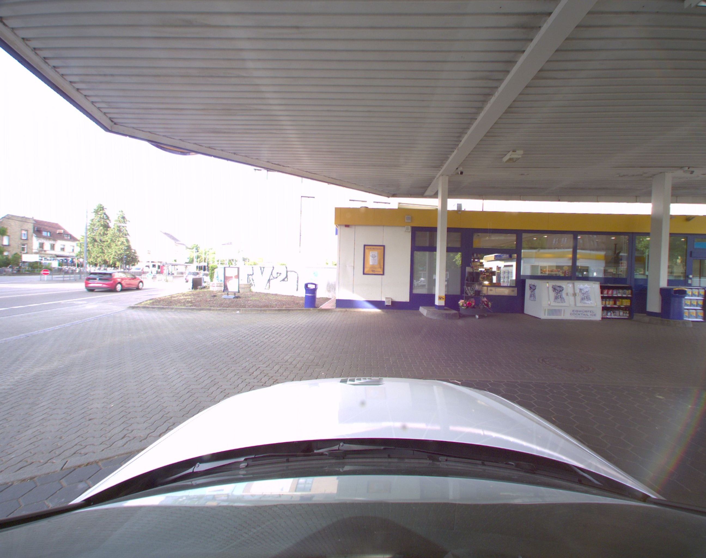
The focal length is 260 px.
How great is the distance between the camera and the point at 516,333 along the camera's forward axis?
6430mm

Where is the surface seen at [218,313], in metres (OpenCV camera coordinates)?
(-5.00, 1.27, 9.45)

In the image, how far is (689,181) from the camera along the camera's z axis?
29.1 ft

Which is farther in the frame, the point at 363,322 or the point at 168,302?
the point at 168,302

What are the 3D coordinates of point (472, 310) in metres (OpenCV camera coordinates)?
(3.51, 0.99, 8.09)

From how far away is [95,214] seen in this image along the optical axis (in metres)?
63.4

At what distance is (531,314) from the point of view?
8.75 m

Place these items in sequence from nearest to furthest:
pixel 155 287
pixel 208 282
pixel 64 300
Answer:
1. pixel 64 300
2. pixel 208 282
3. pixel 155 287

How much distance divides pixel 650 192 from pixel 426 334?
8.96 m

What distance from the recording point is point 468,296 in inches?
328

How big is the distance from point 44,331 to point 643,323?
17054 millimetres

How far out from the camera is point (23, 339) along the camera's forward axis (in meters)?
6.34

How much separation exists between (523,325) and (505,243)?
6548 mm

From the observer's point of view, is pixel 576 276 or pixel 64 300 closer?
pixel 576 276

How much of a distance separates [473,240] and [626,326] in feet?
17.0

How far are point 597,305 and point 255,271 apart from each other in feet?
59.2

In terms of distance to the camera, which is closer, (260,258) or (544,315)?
(544,315)

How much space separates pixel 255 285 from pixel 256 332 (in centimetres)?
1281

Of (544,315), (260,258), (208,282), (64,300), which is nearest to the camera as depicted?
(544,315)

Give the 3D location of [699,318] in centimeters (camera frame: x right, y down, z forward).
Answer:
(1090, 131, 844)

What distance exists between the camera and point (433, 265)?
9.39 m

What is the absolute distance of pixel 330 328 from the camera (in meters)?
6.77

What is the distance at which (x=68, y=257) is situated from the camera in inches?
2621
